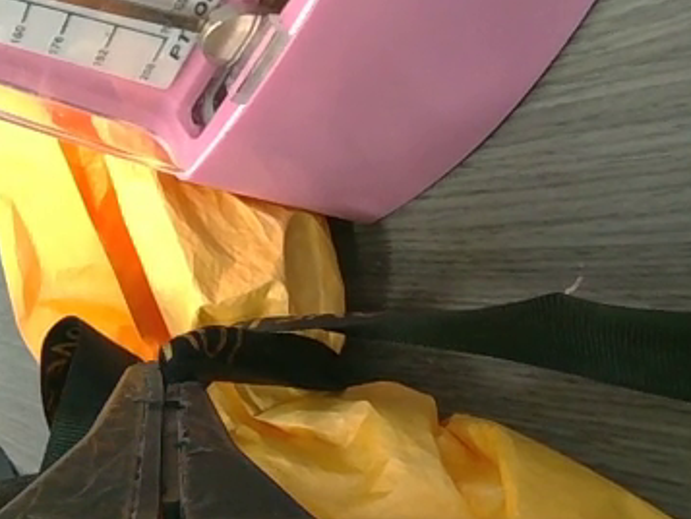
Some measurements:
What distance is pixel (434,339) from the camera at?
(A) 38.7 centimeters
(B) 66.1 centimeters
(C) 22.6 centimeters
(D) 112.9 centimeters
C
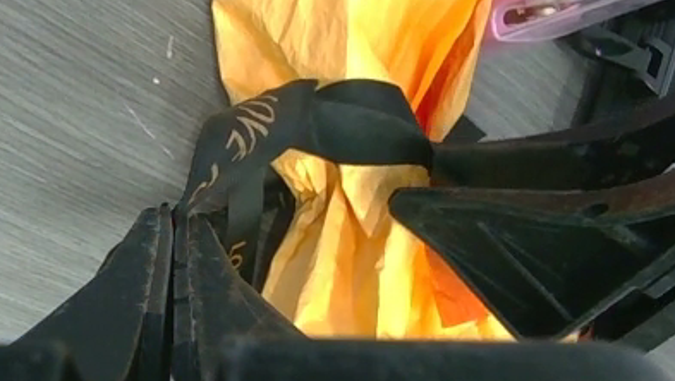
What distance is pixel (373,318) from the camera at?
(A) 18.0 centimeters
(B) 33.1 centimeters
B
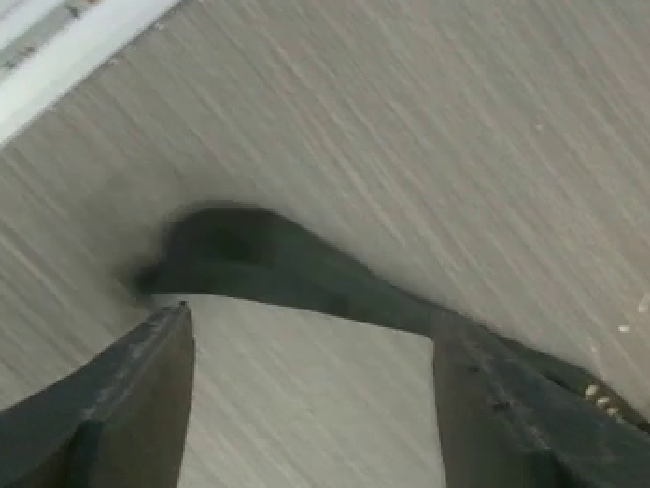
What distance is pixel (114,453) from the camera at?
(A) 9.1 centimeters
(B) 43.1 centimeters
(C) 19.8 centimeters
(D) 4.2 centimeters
A
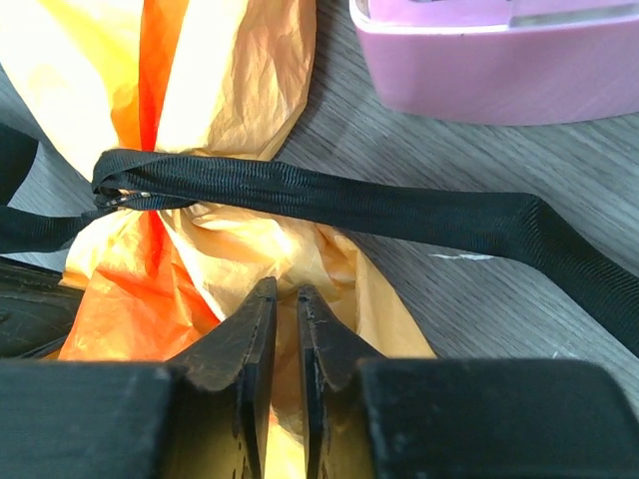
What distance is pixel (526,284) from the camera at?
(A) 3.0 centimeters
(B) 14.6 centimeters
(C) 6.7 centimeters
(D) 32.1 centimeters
B
